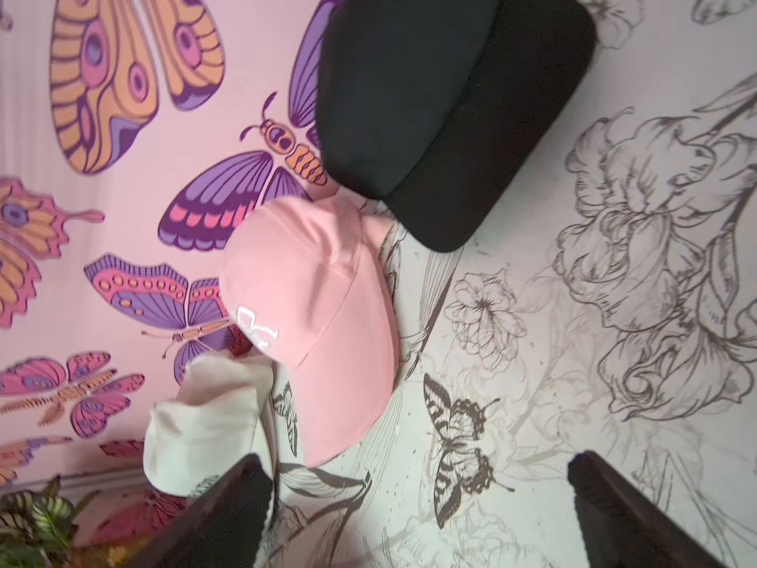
Query: Suppose a tracker confused the two and placed the black baseball cap at (449, 81) at the pink cap at (304, 286)'s location. In the image, is its error toward the left or right?
Result: left
Query: The arm sets a ruler down so it separates the black baseball cap at (449, 81) from the pink cap at (304, 286). Which side of the ruler is the pink cap at (304, 286) on in the image, right or left?
Result: left
